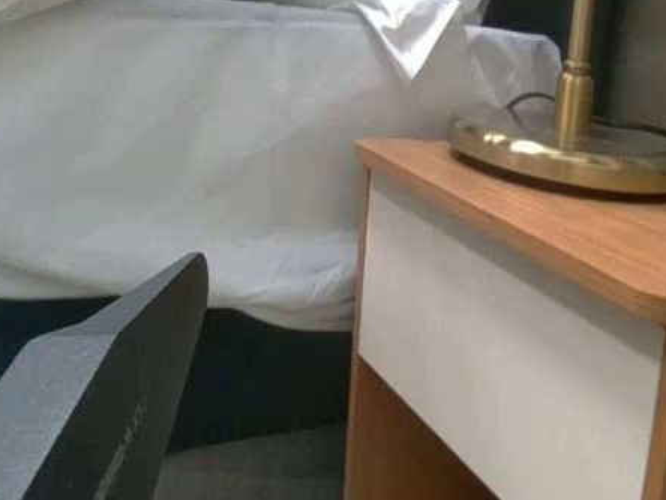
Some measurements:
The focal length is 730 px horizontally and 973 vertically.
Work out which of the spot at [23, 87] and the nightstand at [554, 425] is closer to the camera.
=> The nightstand at [554, 425].
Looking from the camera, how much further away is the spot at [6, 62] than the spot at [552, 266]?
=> by 0.153 m
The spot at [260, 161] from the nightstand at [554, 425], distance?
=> Best guess: 0.335 m.
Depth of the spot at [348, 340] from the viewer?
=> 0.801 m from the camera.
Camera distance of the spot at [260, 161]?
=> 0.689 m or so.
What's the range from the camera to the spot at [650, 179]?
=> The camera is 0.570 m from the spot at [650, 179].
